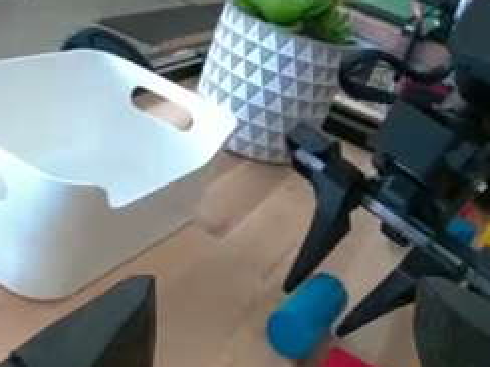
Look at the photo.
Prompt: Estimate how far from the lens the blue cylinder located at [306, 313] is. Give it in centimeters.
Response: 38.0 cm

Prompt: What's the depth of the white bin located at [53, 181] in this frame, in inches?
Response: 12.4 in

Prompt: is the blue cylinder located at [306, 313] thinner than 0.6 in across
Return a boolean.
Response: False

